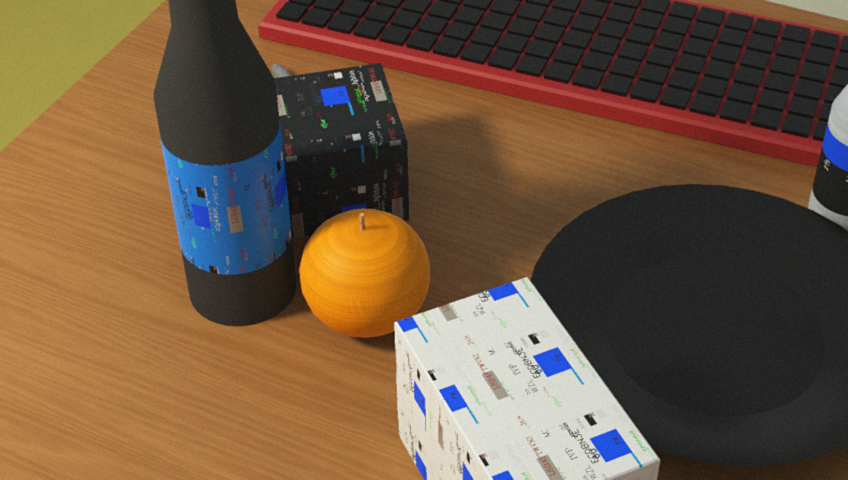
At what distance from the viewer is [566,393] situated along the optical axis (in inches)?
24.25

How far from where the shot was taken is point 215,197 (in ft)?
2.288

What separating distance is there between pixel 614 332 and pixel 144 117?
1.117 feet

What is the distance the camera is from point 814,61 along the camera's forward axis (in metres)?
0.903

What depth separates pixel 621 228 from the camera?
0.794m

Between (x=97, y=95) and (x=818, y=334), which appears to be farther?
(x=97, y=95)

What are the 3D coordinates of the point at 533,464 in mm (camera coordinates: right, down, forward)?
(46, 94, 588)

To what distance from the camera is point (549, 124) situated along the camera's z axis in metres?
0.886

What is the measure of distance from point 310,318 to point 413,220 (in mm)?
96

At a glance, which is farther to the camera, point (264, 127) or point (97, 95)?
point (97, 95)

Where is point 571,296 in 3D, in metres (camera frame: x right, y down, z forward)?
(0.080, 0.031, 0.759)

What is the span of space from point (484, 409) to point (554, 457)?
0.039 m

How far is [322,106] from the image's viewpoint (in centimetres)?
80.2

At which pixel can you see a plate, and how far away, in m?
(710, 319), 0.757 m

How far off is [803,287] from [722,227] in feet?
0.190

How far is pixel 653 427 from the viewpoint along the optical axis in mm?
690

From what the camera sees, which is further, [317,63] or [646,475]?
[317,63]

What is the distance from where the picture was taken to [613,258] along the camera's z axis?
0.784 metres
